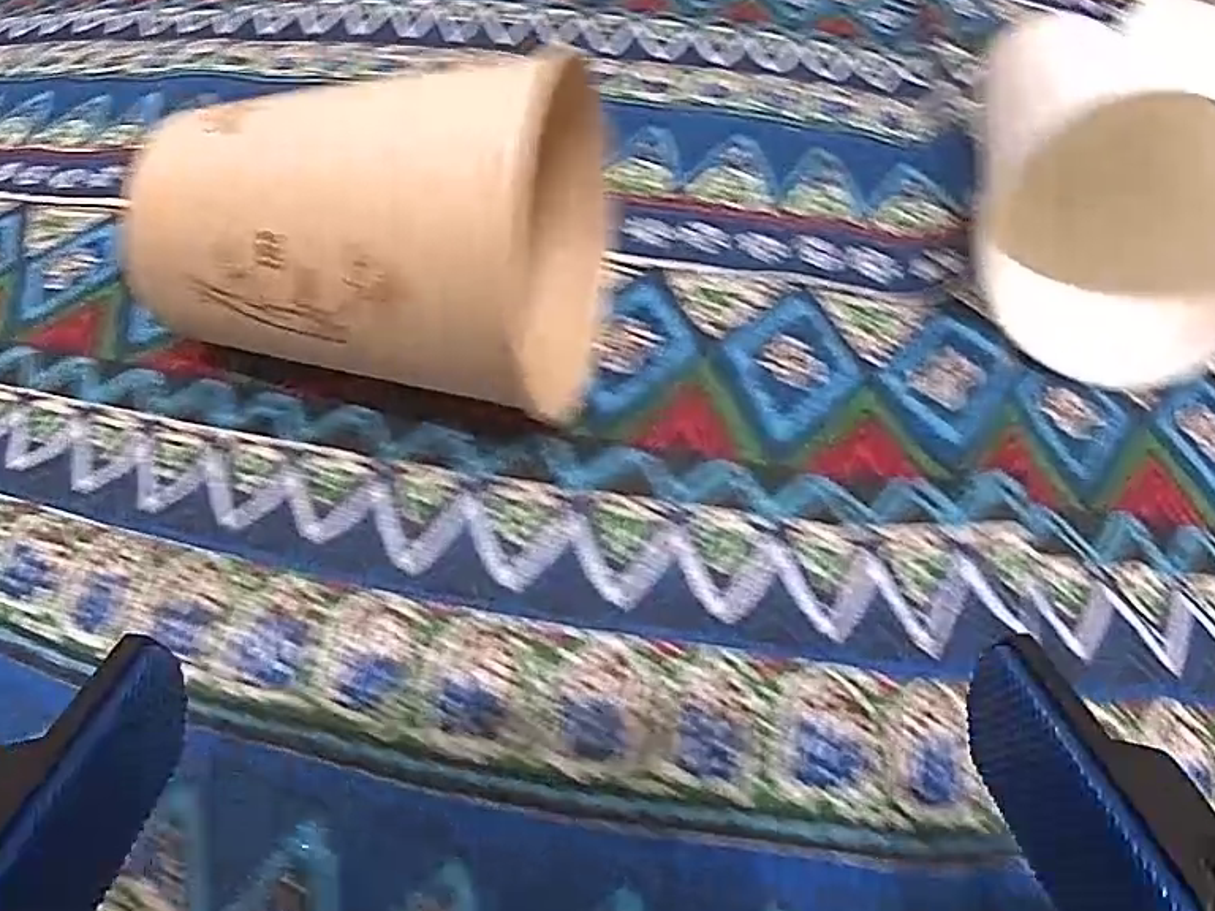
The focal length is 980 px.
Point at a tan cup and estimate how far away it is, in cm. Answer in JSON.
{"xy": [402, 228], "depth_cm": 15.8}
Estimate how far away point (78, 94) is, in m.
0.307
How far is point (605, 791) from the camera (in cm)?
13.9
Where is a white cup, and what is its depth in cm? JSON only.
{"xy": [1131, 200], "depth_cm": 19.2}
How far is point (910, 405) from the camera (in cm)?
19.8
